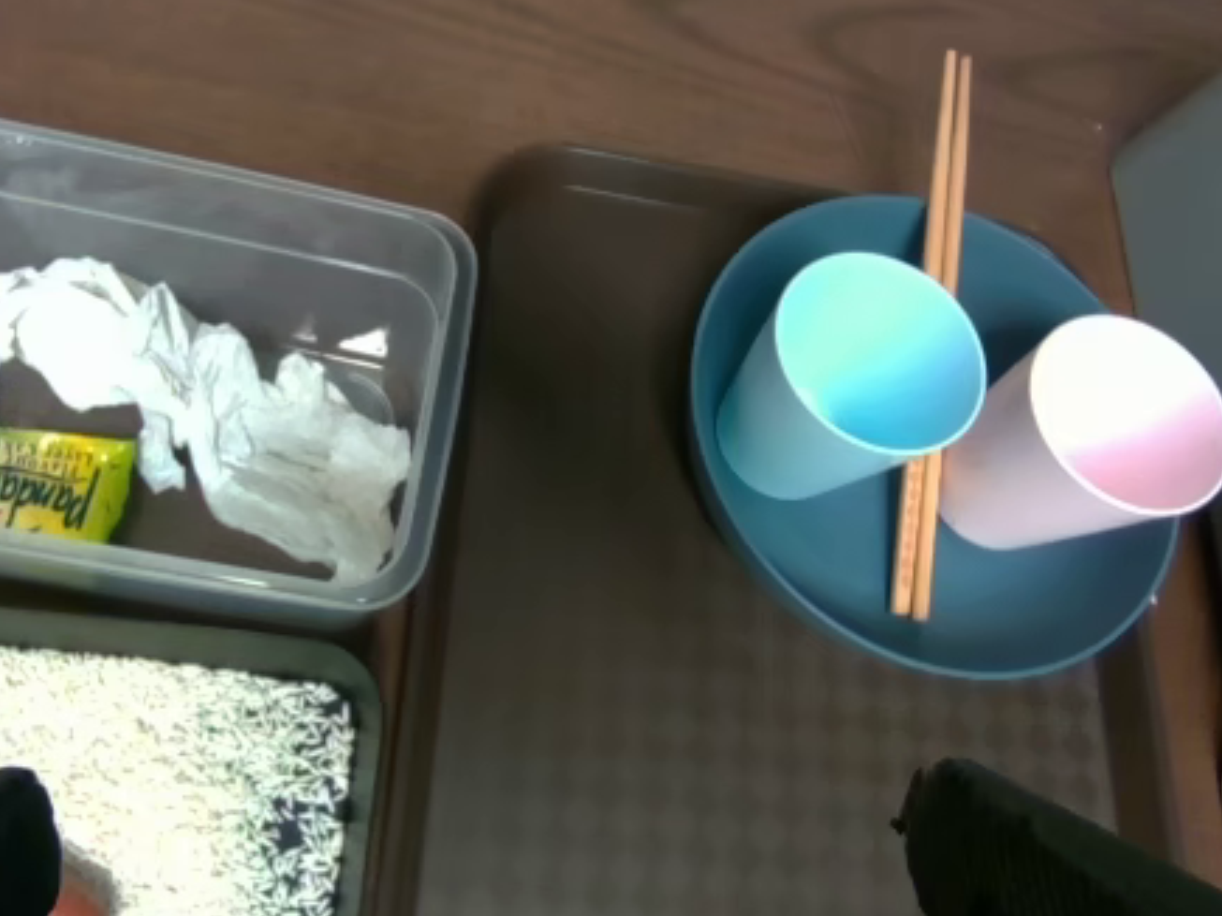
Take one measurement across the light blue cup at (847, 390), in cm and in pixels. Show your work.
Real size ≈ 7.4 cm
Edge pixels: (802, 272), (879, 471)
Size in pixels = √((879 − 802)² + (471 − 272)²) = 213 px
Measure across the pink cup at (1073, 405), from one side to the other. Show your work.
Real size ≈ 7.2 cm
Edge pixels: (1057, 328), (1100, 529)
Size in pixels = √((1100 − 1057)² + (529 − 328)²) = 206 px
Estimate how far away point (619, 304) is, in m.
0.405
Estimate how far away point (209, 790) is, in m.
0.315
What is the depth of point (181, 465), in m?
0.341
